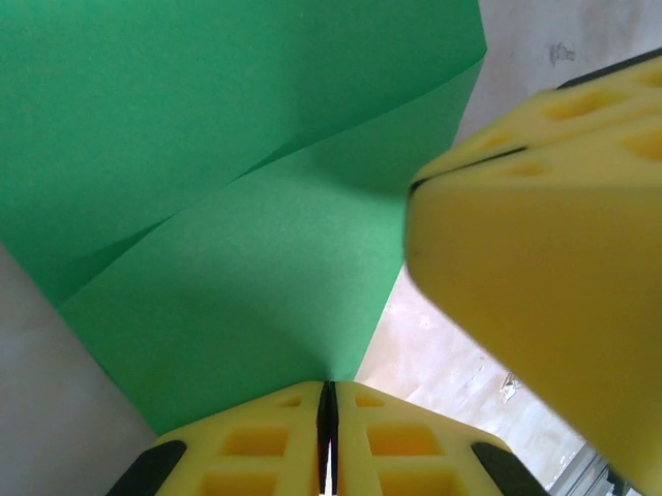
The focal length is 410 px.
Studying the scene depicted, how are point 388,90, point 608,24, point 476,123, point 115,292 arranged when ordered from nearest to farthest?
point 115,292 < point 388,90 < point 476,123 < point 608,24

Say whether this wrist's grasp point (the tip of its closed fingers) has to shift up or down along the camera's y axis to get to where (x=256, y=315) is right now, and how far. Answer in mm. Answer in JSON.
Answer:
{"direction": "up", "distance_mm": 22}

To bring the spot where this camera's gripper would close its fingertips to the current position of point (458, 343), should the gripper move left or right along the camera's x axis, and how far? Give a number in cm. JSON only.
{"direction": "right", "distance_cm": 4.0}

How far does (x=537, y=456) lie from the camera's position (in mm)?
191

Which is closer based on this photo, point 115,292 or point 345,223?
point 115,292

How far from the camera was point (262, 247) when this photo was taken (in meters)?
0.073

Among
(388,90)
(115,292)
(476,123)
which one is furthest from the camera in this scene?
(476,123)

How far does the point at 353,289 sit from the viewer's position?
3.51 inches

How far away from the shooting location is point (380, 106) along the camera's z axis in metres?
0.082

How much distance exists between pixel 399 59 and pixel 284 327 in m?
0.059

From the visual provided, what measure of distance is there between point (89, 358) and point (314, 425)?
1.49 inches

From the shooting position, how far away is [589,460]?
0.246m

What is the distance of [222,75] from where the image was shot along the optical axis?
6.2 centimetres

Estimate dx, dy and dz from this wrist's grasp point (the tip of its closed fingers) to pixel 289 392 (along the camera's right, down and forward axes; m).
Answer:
(-0.008, -0.006, -0.011)

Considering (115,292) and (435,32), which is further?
(435,32)

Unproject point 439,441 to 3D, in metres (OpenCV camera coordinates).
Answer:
(0.018, 0.030, 0.064)

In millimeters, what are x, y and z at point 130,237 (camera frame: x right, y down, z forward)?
(-29, -2, 61)

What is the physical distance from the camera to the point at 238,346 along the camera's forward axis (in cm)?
7.5

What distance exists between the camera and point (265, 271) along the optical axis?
74 millimetres

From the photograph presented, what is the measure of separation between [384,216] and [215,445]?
55 mm

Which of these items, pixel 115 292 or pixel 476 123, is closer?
pixel 115 292

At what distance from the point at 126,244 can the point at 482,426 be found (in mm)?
140

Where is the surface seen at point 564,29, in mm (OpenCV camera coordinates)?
(69, -64, 115)

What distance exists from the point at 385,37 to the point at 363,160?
2.4 centimetres

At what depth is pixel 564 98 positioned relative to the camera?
0.063m

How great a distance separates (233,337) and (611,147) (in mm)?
62

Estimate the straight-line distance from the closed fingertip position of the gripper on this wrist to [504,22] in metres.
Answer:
0.101
